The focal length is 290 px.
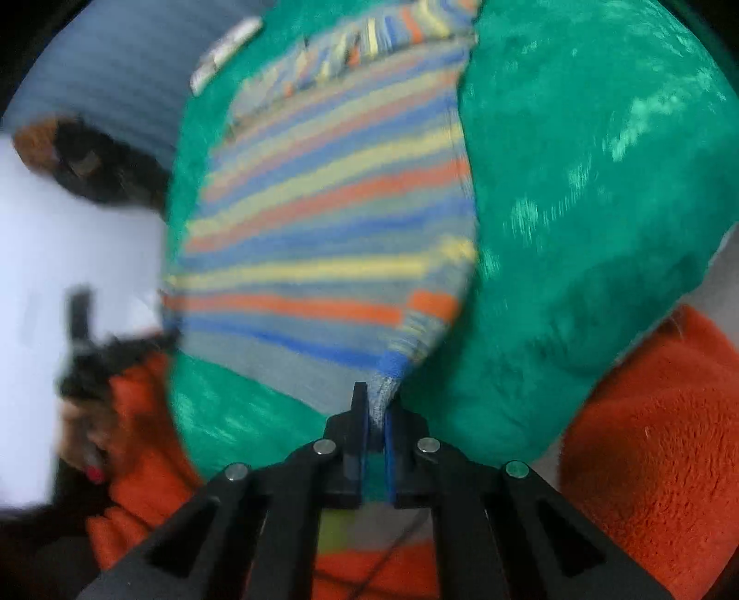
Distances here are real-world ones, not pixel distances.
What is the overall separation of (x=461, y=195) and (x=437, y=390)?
0.326 feet

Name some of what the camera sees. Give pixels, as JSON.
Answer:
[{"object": "blanket", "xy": [656, 443]}]

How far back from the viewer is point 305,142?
219 millimetres

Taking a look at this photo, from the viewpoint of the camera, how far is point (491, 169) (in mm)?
125

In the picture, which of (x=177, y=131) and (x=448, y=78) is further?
(x=177, y=131)

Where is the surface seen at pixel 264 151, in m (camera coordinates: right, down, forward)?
(-0.113, -0.172, 0.256)

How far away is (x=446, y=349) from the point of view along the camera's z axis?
135 millimetres

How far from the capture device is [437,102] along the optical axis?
149 millimetres

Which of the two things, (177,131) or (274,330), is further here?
(177,131)

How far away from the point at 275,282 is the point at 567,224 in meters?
0.192

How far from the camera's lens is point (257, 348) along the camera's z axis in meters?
0.205

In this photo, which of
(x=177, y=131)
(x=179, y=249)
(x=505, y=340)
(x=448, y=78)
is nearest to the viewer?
(x=505, y=340)

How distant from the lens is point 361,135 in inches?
7.17

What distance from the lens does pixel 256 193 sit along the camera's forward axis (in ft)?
0.811

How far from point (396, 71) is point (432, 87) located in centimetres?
4.7

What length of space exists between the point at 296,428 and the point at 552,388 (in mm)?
148

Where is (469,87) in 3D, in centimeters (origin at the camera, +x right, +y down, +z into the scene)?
(6.8, -15.2, 14.0)

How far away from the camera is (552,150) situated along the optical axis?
0.109 metres
